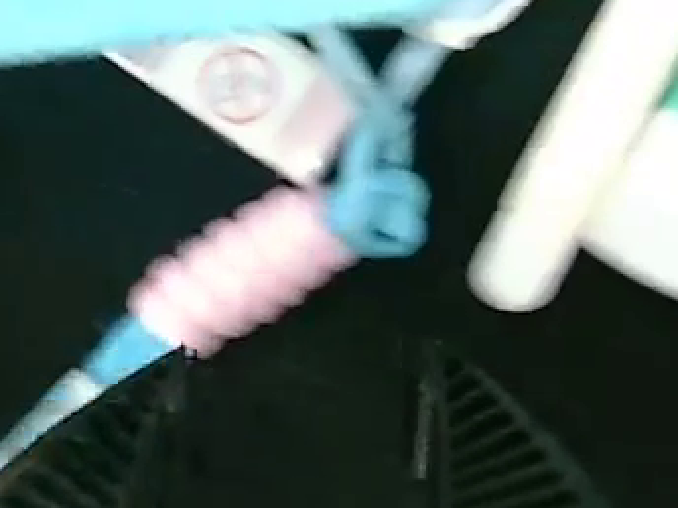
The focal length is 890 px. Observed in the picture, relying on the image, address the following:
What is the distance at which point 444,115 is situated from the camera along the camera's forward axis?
0.137 m

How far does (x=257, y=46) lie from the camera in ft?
0.434

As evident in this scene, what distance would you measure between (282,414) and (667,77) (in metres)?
0.080

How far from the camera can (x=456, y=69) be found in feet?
0.444

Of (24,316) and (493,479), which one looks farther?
(24,316)

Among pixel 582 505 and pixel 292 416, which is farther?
pixel 292 416

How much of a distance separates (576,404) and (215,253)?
6.5 cm

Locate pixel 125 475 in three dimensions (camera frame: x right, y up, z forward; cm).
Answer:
(-2.5, -2.6, 10.3)

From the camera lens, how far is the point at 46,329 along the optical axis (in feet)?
0.479

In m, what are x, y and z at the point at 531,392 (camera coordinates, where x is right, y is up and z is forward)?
(0.032, -0.023, 0.151)

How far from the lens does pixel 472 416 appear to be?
4.51 inches

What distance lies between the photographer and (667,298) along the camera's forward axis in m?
0.145

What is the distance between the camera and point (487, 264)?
14.2 centimetres

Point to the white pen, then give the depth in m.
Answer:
[631, 97], 0.130 m

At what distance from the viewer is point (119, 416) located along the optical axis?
0.369ft

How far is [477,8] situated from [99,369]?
0.083 metres

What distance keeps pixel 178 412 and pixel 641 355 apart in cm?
7.6
